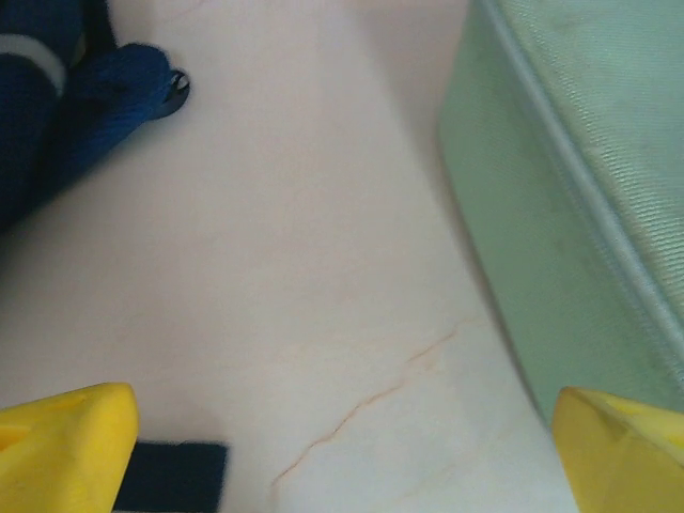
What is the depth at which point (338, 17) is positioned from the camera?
279 millimetres

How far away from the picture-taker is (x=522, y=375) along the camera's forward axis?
17.9 centimetres

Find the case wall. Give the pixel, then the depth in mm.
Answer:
[577,192], 125 mm

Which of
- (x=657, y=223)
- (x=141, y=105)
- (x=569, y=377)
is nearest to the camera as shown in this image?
(x=657, y=223)

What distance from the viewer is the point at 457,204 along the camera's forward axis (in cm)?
21.4

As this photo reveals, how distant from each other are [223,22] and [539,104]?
0.227m

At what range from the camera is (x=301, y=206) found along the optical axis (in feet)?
0.702

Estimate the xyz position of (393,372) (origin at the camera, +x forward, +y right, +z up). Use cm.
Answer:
(17.9, 2.3, -4.9)

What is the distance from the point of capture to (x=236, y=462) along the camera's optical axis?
0.164m

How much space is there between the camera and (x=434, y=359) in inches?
7.13

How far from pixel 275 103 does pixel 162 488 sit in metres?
0.200

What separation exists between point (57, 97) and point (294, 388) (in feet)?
0.577

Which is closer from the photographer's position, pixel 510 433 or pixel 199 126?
pixel 510 433

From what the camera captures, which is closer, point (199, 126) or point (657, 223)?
point (657, 223)

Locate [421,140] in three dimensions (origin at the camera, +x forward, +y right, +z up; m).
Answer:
(0.233, 0.045, 0.064)

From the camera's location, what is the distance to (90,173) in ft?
0.733

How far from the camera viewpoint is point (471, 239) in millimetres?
205

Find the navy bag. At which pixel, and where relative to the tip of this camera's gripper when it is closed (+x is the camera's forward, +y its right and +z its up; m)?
[43,118], offset (0.095, -0.136, 0.096)
